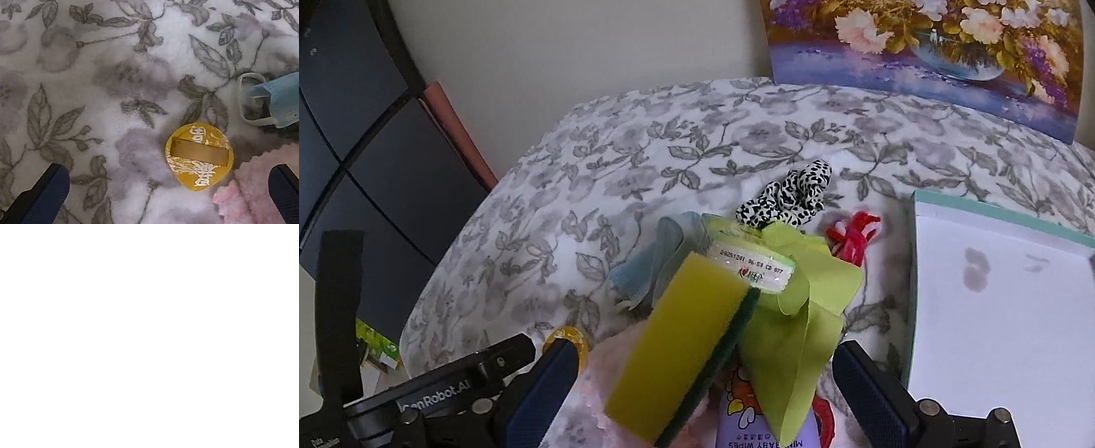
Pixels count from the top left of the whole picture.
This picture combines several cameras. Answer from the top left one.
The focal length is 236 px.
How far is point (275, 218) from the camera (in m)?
0.146
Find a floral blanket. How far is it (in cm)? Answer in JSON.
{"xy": [61, 34], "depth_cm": 22.2}
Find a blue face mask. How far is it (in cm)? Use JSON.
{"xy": [298, 100], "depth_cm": 19.0}
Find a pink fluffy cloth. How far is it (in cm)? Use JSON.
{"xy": [257, 222], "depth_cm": 15.7}
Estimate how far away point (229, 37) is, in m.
0.243
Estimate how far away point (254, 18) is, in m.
0.263
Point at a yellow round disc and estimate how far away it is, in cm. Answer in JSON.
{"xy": [199, 157], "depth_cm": 16.9}
